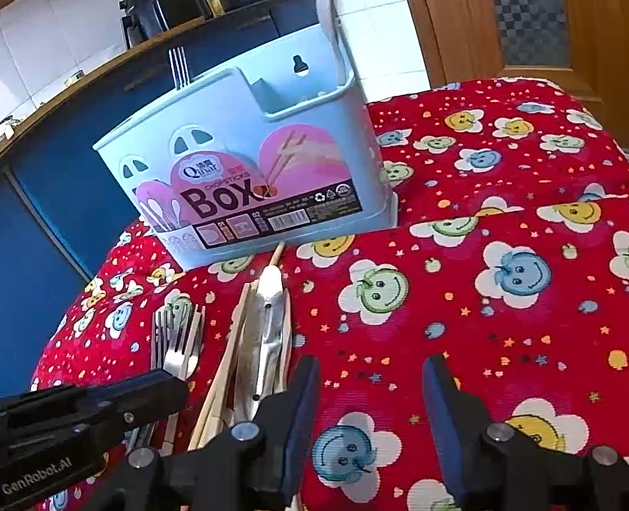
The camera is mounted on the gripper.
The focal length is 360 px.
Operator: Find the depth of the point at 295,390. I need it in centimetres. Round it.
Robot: That's 10 centimetres.
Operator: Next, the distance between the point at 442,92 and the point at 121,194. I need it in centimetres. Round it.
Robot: That's roughly 63 centimetres.
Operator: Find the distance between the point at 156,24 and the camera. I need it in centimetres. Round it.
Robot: It's about 82 centimetres away.
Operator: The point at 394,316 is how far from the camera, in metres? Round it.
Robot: Roughly 0.18 metres.
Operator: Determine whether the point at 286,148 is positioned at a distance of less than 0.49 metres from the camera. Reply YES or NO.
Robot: YES
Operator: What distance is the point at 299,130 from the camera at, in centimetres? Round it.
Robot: Somewhere near 19 centimetres.
